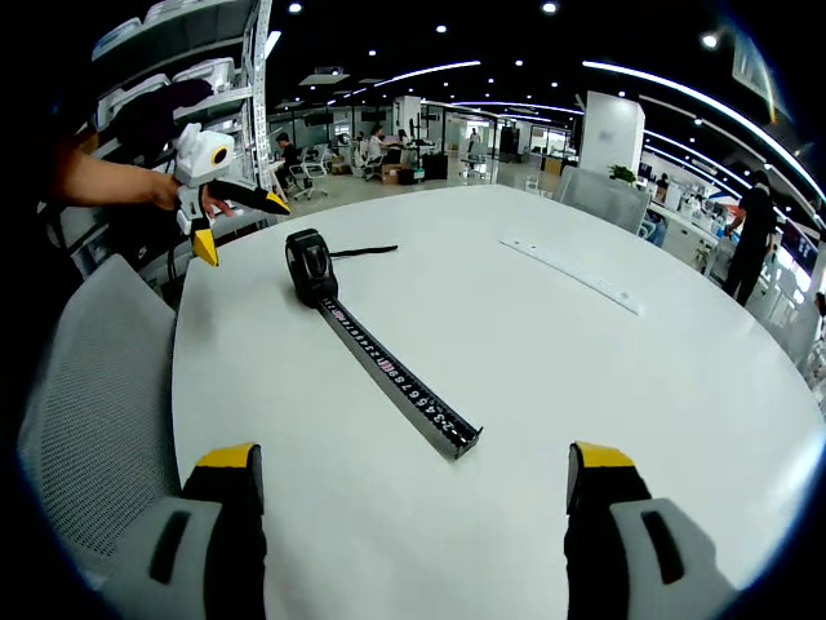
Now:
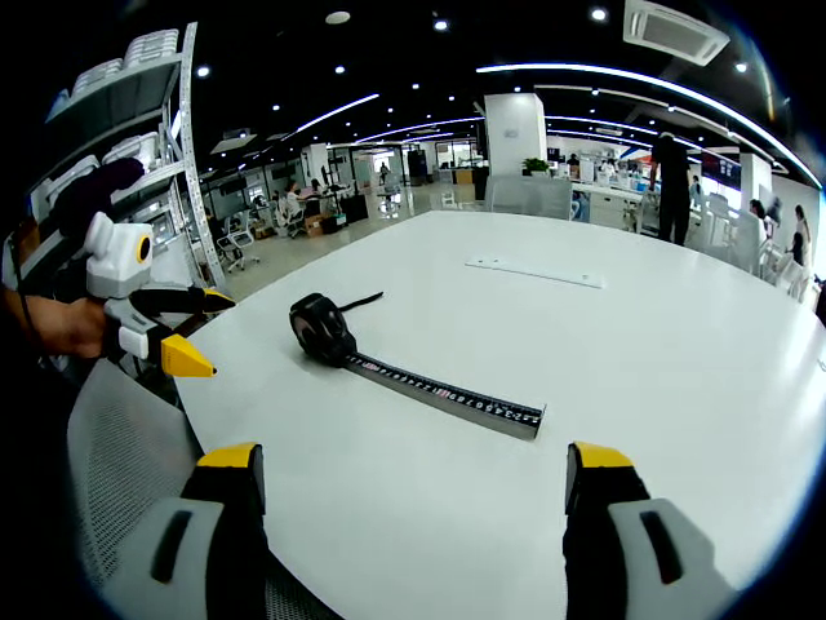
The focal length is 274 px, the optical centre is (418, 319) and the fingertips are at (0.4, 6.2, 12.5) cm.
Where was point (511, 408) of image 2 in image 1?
[445, 413]
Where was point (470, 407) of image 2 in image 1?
[403, 393]
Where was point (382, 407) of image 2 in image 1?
[327, 358]
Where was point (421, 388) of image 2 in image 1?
[369, 352]
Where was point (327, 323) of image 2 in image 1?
[309, 259]
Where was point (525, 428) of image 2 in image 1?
[448, 444]
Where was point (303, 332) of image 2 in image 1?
[291, 264]
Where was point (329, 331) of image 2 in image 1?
[309, 268]
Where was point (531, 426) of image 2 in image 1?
[454, 445]
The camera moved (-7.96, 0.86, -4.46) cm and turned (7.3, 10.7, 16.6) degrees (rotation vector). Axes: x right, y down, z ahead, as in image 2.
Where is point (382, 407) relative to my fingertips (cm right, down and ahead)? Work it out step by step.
Same point in image 1: (327, 358)
Lens distortion: small
With the camera's turn undone = (327, 358) rotated by (-7.3, -10.7, -16.6) degrees = (285, 434)
Parallax in x = 285 - 382 = -97 px
Pixels from centre = 285 - 418 = -133 px
Depth = (focal length * move right - pixels from centre * move ahead) / parallax = (274 * (-7.96) - (-133) * (-4.46)) / (-97) = (-2181.04 - 593.18) / (-97) = -2774.22 / (-97) = 28.6 cm
Right of the camera: about -3.9 cm
Down from the camera: about 9.6 cm
From the fingertips = (right, down, depth) - fingertips = (-3.9, 9.6, 28.6) - (0.4, 6.2, 12.5) = (-4.3, 3.4, 16.1) cm
Would closing now pinch that exact spot? no
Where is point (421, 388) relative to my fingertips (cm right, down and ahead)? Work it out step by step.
Same point in image 1: (369, 352)
Lens distortion: small
With the camera's turn undone = (369, 352) rotated by (-7.3, -10.7, -16.6) degrees = (330, 412)
Parallax in x = 330 - 421 = -91 px
Pixels from centre = 330 - 418 = -88 px
Depth = (focal length * move right - pixels from centre * move ahead) / parallax = (274 * (-7.96) - (-88) * (-4.46)) / (-91) = (-2181.04 - 392.48) / (-91) = -2573.52 / (-91) = 28.3 cm
Right of the camera = (x - centre x) * depth / focal length = (421 - 418) * 28.3 / 274 = 0.3 cm
Down from the camera = (y - centre y) * depth / focal length = (388 - 319) * 28.3 / 274 = 7.1 cm
From the fingertips = (right, down, depth) - fingertips = (0.3, 7.1, 28.3) - (0.4, 6.2, 12.5) = (-0.1, 0.9, 15.8) cm
Would closing now pinch that exact spot? no
